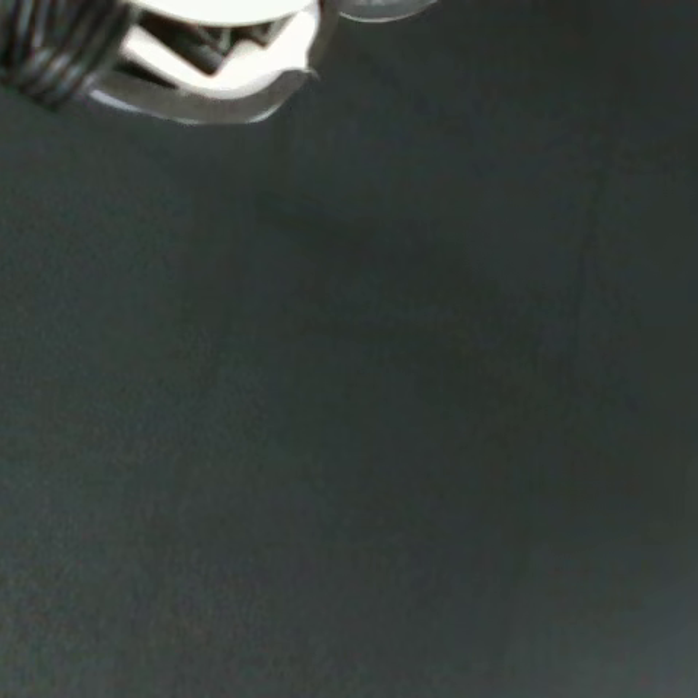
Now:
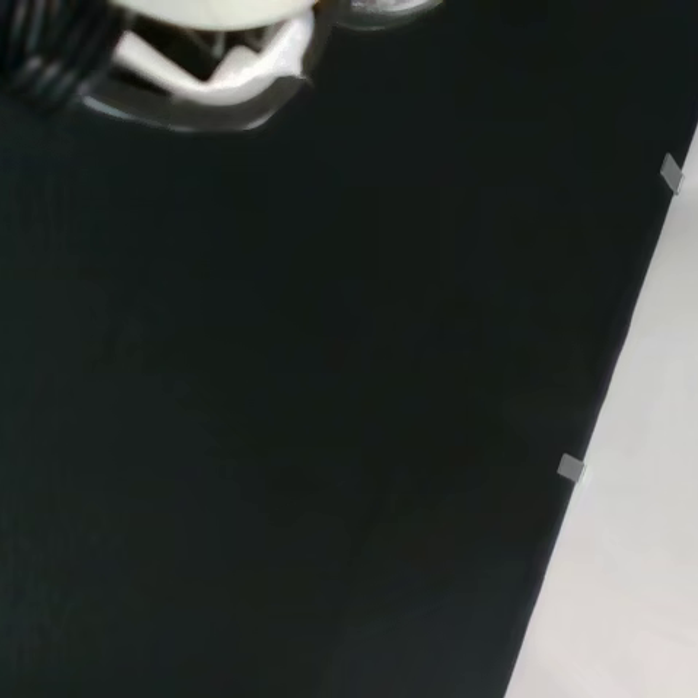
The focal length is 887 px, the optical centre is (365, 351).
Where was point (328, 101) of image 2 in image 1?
[407, 149]
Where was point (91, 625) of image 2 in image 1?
out of view
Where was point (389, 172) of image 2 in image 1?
[484, 217]
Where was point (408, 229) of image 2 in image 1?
[513, 276]
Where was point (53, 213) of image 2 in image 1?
[128, 286]
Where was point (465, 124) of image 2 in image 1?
[562, 160]
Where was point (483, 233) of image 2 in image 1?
[598, 275]
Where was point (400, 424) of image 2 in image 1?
[533, 491]
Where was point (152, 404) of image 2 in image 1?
[252, 482]
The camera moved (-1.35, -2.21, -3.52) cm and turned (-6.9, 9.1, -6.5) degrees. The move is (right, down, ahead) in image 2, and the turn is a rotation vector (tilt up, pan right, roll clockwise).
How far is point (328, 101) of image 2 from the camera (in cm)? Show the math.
Match in image 1: (407, 149)
Lens distortion: small
Without the rotation = (407, 149) rotated by (6.9, -9.1, 6.5) degrees = (295, 30)
Disparity in y = 30 - 101 = -71 px
Pixels from centre = 30 - 351 = -321 px
Depth = (focal length * move down - pixels from centre * move ahead) / disparity = (887 * (-2.21) - (-321) * (-3.52)) / (-71) = (-1960.27 - 1129.92) / (-71) = -3090.19 / (-71) = 43.5 cm
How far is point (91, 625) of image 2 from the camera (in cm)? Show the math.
Match in image 1: out of view, so can't triangulate
Estimated depth ~ 39.9 cm
